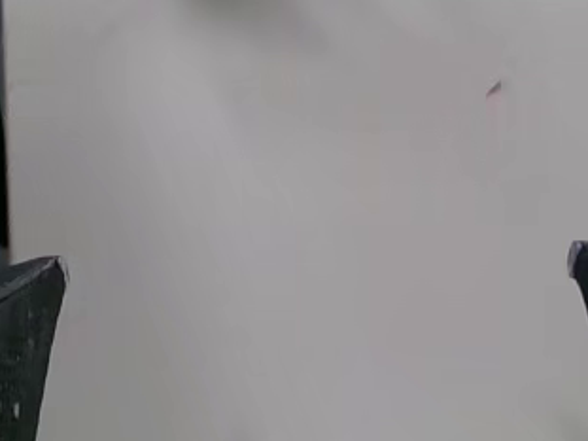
I need to know: is the surface at (397, 2) over 10 centimetres from the camera? True or false?
=> True.
From the camera, how far is the surface at (396, 65)? Measure in cm. Tell me briefly.
=> Estimated at 24.5 centimetres.
Of the surface at (265, 424) and the surface at (12, 324), which has the smaller depth? Answer in a sentence.
=> The surface at (12, 324) is closer.
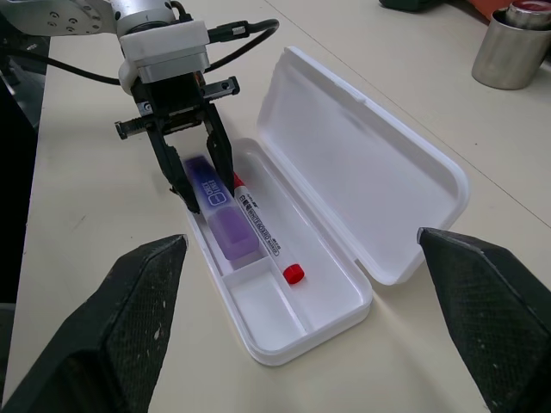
I need to know: is the red marker at (263, 231) over 10 centimetres from the camera? True or false?
=> True.
From the camera, how far is the surface at (522, 92)? Measure in cm. Tell me briefly.
=> Estimated at 39.8 centimetres.
Of the surface at (460, 74) and the surface at (323, 189), which has the smaller depth? Answer in a sentence.
=> The surface at (323, 189) is closer.
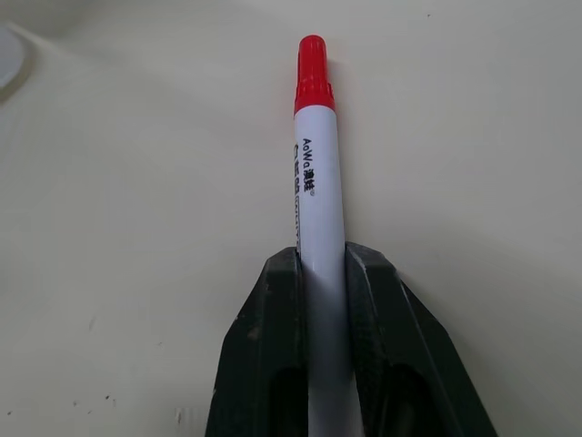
I need to know: is the red marker at (314, 182) over 5 centimetres from the camera? True or false?
=> True.
From the camera, how far is the surface at (360, 85)? Measure in cm. Tell me briefly.
=> Estimated at 13.4 centimetres.
Of the surface at (309, 62) and the surface at (320, 360), which has the smaller depth? Answer in a sentence.
=> The surface at (320, 360) is closer.
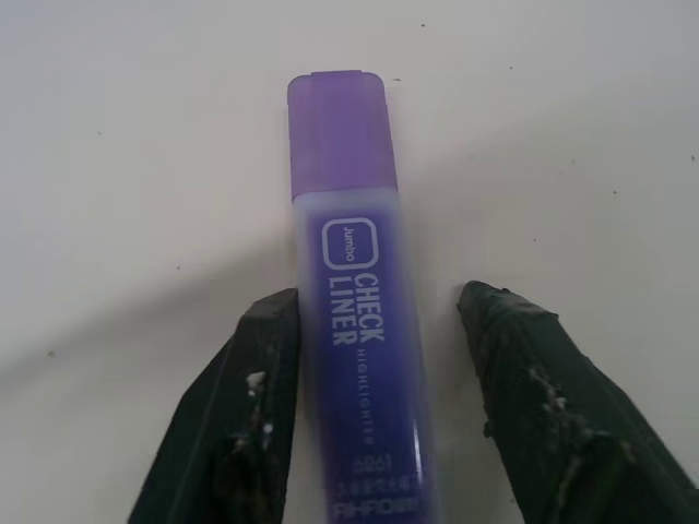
I need to know: is the surface at (320, 320) over 4 centimetres from the camera? True or false?
=> True.
From the camera, how far is the surface at (165, 321)? Measure in cm. Tell me briefly.
=> Estimated at 10.5 centimetres.
Of the surface at (193, 222) and the purple marker at (356, 306), which has the smaller depth? Answer in a sentence.
=> The purple marker at (356, 306) is closer.
